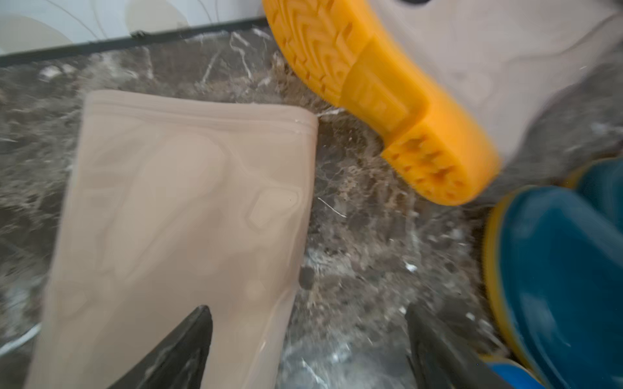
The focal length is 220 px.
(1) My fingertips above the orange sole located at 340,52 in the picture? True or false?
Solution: False.
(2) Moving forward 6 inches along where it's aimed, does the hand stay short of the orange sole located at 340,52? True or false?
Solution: False.
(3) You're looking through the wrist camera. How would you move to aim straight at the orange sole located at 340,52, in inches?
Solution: 0.9 inches to the right, then 4.0 inches up.
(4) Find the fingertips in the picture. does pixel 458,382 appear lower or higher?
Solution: Lower.
